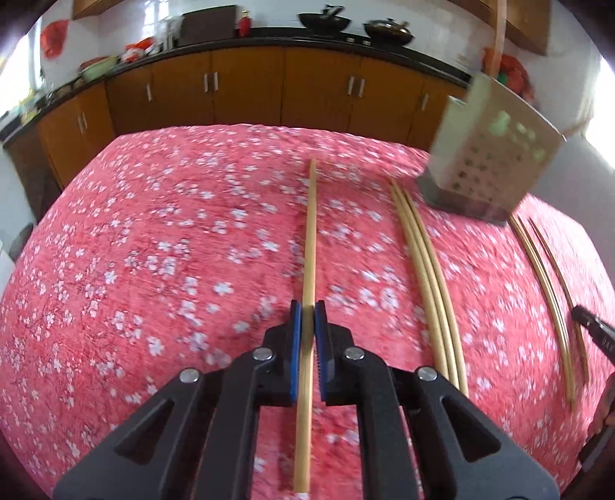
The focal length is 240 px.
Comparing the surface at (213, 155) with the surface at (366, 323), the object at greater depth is the surface at (213, 155).
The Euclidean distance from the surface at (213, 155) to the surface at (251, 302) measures 17.5 cm.
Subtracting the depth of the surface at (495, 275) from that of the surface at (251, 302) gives -3.2 cm.
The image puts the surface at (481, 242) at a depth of 18.8 cm.
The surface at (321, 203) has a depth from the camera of 19.1 cm.
